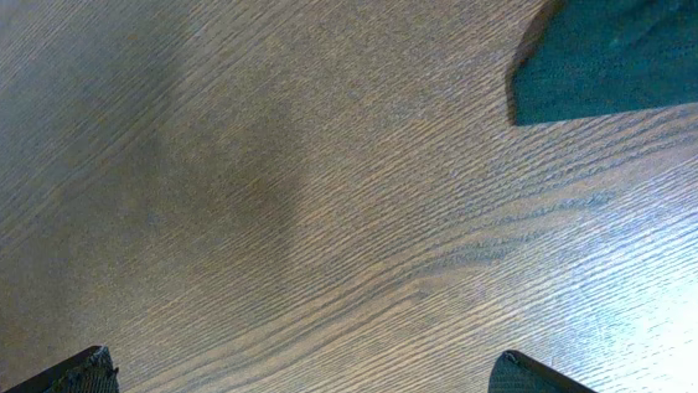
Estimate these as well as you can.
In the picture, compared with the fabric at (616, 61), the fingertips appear lower.
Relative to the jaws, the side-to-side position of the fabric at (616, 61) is 0.143 meters to the right.
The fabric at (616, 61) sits 0.182 meters from the camera.
